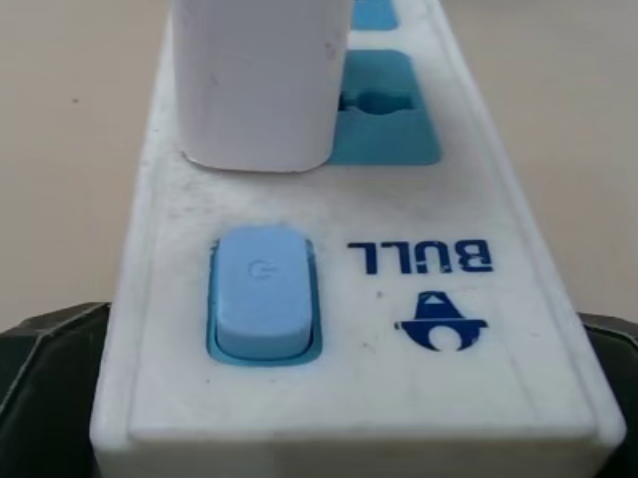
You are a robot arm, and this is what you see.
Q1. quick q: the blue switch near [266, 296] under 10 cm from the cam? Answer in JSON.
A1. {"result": true}

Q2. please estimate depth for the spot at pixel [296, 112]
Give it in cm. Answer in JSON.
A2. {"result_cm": 9}

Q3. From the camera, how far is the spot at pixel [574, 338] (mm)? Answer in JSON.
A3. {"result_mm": 74}

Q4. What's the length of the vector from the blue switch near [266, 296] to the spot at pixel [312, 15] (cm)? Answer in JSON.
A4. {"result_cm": 3}

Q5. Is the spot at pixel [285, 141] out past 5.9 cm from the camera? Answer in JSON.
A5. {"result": true}

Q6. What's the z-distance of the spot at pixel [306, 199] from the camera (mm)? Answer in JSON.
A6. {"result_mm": 88}

